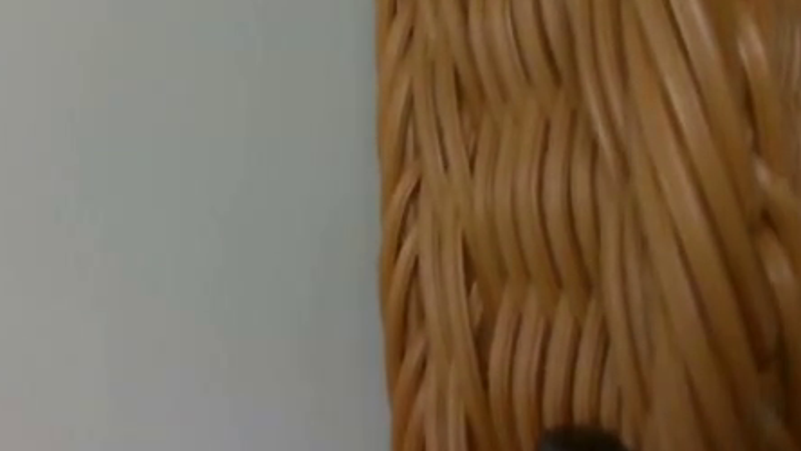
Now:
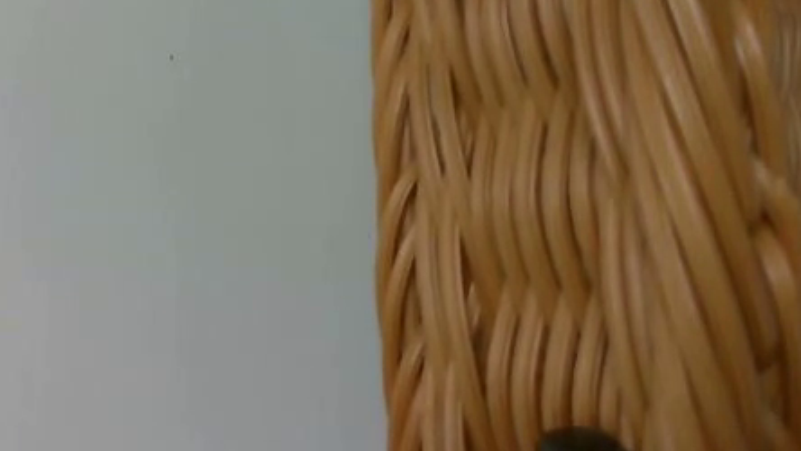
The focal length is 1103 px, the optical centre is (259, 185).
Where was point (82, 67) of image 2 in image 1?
out of view
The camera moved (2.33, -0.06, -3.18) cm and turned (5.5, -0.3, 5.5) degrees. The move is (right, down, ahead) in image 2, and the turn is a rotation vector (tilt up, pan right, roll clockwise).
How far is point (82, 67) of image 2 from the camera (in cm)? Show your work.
Match in image 1: out of view, so can't triangulate
Depth: about 26.7 cm
